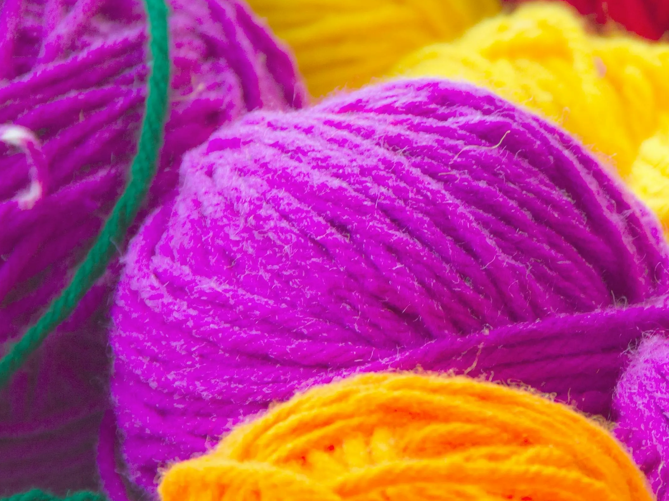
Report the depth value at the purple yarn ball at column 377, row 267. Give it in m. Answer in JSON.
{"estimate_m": 0.376}
